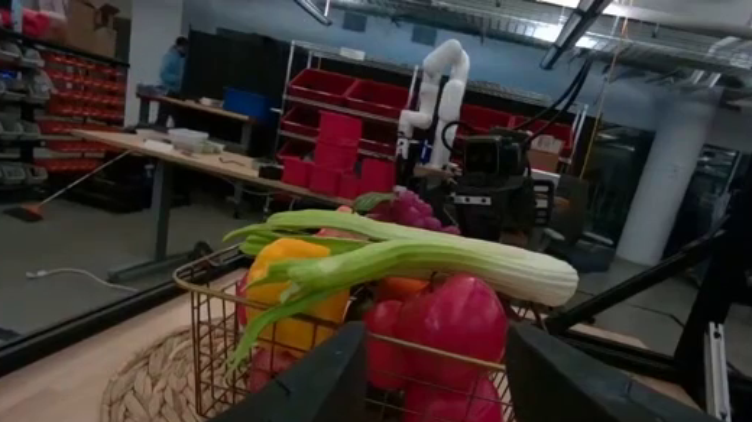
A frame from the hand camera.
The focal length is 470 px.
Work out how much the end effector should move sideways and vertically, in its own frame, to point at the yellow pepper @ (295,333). left 8.2 cm and down 10.0 cm
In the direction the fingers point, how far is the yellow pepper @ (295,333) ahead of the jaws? 19.1 cm
